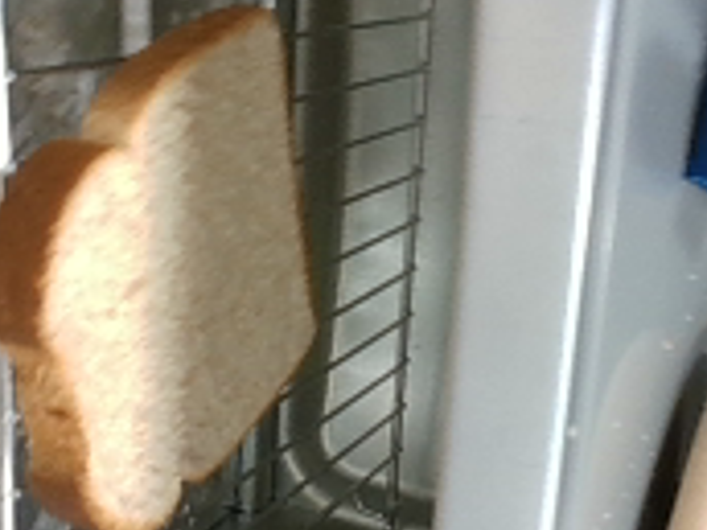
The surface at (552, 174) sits 0.224 m from the camera.
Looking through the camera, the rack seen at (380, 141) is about 0.457 m away.
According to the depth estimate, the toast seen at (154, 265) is 0.276 m from the camera.
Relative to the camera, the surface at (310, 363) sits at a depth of 0.490 m.
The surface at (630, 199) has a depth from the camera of 0.245 m.
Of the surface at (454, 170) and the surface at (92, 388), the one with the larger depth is the surface at (454, 170).
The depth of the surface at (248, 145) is 0.303 m.
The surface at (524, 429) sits 0.239 m from the camera.
